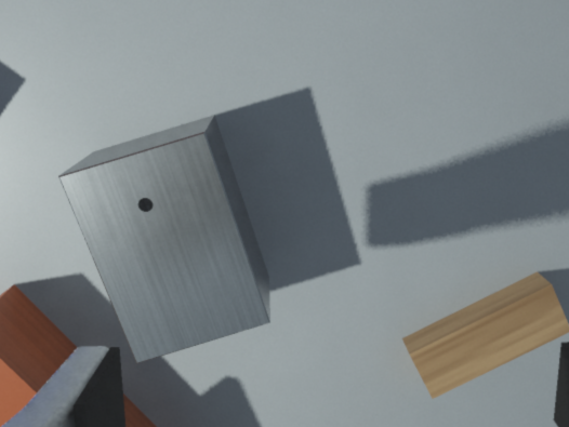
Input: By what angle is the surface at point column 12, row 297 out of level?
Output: 90°
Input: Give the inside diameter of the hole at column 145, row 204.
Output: 0.5 cm
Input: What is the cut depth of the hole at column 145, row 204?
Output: 0.8 cm
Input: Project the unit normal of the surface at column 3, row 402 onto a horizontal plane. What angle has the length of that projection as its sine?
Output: 0°
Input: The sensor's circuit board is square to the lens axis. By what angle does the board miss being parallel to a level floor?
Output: 16°
